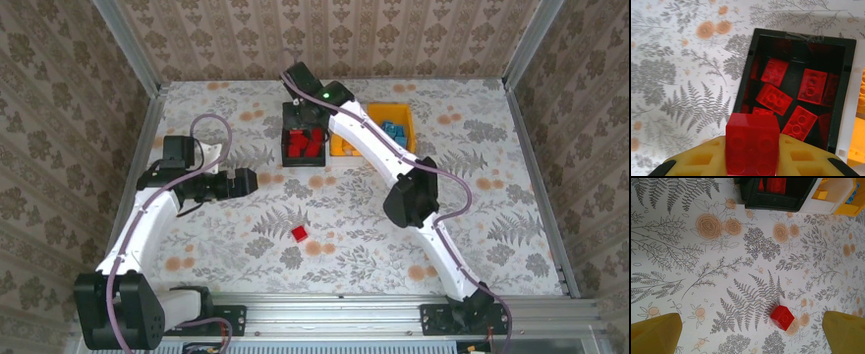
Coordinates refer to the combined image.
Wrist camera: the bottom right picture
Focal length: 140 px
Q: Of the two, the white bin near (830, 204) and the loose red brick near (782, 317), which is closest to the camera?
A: the loose red brick
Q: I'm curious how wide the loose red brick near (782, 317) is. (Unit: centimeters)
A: 4cm
